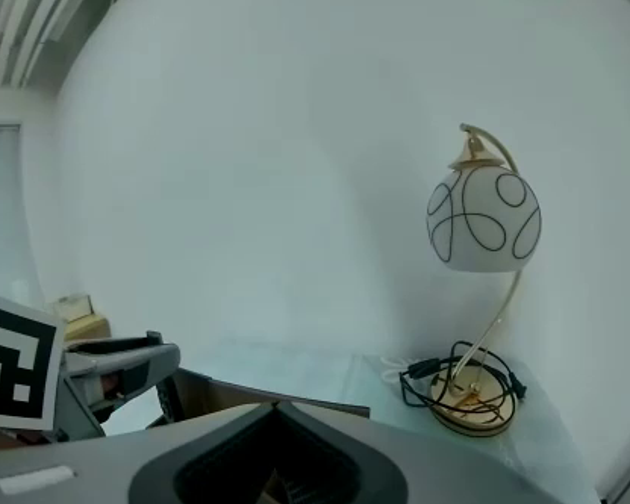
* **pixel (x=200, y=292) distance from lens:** 680 millimeters
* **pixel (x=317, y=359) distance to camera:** 502 millimeters
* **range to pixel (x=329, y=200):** 511 millimeters
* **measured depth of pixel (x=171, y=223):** 684 millimeters
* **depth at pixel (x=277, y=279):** 576 millimeters
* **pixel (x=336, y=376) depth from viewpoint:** 430 millimeters
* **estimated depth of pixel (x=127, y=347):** 165 millimeters
